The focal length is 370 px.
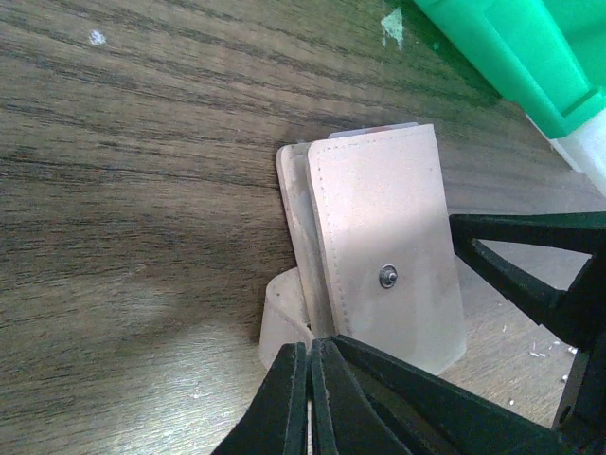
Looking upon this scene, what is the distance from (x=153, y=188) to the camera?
104 mm

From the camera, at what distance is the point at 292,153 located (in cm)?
12.5

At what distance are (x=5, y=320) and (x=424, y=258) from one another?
135mm

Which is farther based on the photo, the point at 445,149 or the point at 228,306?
the point at 445,149

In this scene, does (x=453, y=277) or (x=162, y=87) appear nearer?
(x=162, y=87)

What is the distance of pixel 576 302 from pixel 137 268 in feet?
0.561

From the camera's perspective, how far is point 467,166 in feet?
0.658

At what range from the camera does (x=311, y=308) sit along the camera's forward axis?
130mm

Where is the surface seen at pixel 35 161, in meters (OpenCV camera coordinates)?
(-0.065, -0.017, 0.088)

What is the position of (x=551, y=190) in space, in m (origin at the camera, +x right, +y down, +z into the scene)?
(0.180, -0.030, 0.270)

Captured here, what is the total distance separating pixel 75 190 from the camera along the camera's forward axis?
0.303ft

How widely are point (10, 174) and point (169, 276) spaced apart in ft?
0.147

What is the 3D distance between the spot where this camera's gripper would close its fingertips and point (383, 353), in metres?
0.027

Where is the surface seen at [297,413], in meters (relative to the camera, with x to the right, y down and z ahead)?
(-0.002, 0.030, 0.061)

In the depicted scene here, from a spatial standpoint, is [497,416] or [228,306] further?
[228,306]

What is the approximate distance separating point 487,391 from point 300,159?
0.188 meters

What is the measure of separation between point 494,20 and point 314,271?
118mm

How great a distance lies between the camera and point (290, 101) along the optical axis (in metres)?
0.131

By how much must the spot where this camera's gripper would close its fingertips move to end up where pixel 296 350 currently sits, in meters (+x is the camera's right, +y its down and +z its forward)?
(-0.003, -0.007, -0.010)

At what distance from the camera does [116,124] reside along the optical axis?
0.321 feet

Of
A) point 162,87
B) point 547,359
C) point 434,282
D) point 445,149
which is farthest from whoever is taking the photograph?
point 547,359

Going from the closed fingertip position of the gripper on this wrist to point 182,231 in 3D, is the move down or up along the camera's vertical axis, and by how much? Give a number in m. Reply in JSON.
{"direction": "up", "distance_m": 0.034}

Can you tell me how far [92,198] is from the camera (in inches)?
3.73

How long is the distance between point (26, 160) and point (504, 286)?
0.613 ft

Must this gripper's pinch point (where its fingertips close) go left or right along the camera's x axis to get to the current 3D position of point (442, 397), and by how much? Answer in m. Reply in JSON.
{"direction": "right", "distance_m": 0.033}

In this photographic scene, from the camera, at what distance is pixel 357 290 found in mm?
129

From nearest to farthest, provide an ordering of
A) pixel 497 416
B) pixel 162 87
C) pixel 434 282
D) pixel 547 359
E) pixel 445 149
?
pixel 497 416
pixel 162 87
pixel 434 282
pixel 445 149
pixel 547 359
